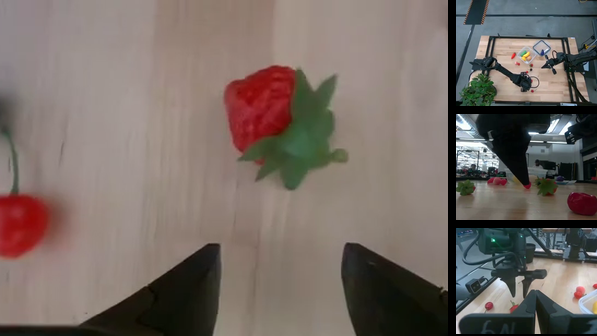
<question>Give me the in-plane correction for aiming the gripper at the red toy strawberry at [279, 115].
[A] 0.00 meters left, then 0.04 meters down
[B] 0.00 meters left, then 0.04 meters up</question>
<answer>B</answer>
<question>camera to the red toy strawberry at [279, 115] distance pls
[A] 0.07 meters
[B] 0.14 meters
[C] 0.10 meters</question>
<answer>C</answer>
